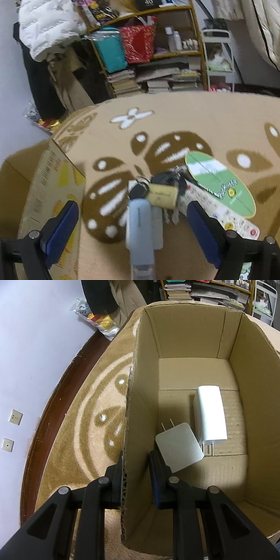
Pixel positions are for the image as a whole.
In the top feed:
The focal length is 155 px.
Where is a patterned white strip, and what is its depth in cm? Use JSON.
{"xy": [220, 215], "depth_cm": 16.1}
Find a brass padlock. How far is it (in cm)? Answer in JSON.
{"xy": [162, 193], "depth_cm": 20.0}
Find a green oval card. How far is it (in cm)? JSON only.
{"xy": [220, 182], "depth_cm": 19.4}
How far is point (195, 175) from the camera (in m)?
0.22
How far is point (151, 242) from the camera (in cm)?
15.4
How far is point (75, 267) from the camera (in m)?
0.17
